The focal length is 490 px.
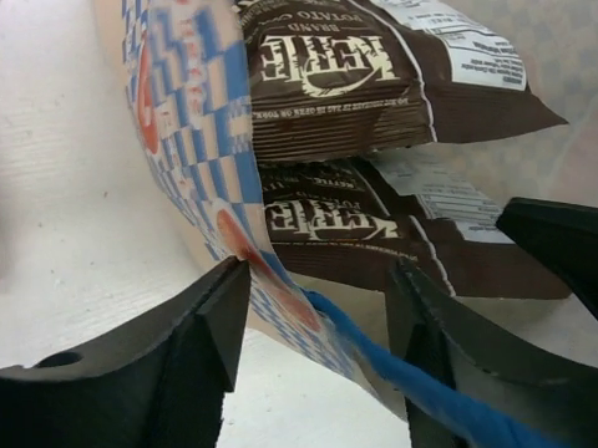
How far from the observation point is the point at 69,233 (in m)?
0.335

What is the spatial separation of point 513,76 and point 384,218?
0.299 ft

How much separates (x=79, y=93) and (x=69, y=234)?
9.5 centimetres

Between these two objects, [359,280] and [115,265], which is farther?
[115,265]

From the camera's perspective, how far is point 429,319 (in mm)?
99

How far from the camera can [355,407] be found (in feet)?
1.438

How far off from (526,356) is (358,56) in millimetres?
126

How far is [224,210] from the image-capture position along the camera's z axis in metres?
0.144

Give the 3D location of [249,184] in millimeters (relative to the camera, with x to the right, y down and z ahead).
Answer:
(-12, -10, 120)

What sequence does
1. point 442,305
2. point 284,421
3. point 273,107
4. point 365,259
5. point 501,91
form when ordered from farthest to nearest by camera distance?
point 284,421
point 501,91
point 365,259
point 273,107
point 442,305

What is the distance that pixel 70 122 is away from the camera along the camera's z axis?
33.4 cm

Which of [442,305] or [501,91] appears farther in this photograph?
[501,91]

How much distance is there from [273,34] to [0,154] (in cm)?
23.2

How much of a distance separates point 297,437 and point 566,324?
27.2 cm

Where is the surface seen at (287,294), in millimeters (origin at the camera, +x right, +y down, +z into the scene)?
(-3, 21, 145)

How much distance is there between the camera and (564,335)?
20.8 centimetres

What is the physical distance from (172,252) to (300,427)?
0.185 meters

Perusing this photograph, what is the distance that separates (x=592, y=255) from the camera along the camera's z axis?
0.427 feet

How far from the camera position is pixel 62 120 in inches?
13.08

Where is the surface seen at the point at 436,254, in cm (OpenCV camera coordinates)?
(5.7, 1.3, 19.6)

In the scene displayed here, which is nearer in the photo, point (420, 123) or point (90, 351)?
point (90, 351)

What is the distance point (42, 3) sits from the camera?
32.6cm

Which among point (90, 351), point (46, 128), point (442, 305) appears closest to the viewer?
point (90, 351)
